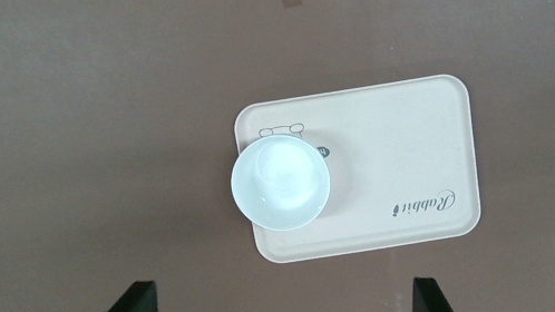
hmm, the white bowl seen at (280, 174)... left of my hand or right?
Left.
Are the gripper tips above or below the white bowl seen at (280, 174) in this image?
Below.
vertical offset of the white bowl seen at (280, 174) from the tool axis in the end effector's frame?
3.8 cm down.
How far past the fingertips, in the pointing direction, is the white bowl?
39.4 cm.
